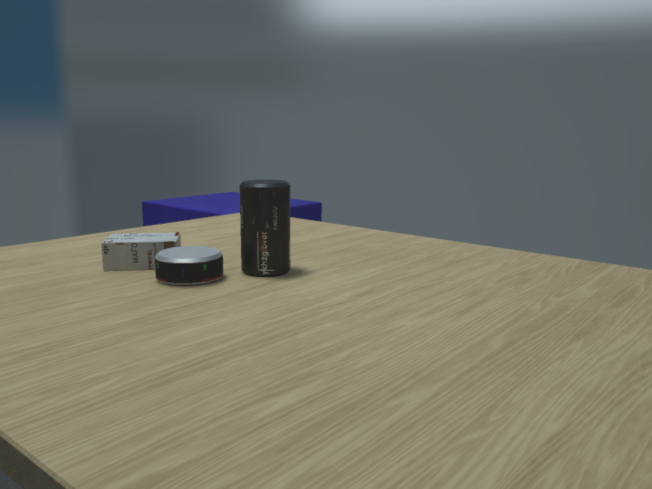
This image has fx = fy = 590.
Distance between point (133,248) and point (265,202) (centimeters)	19.8
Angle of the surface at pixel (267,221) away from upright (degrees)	0
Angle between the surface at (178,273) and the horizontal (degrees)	90
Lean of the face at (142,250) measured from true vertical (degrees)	0
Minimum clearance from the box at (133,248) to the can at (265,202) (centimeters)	9.0
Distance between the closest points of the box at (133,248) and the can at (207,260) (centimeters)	1.5
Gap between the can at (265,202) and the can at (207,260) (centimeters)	2.6
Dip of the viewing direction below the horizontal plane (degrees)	12
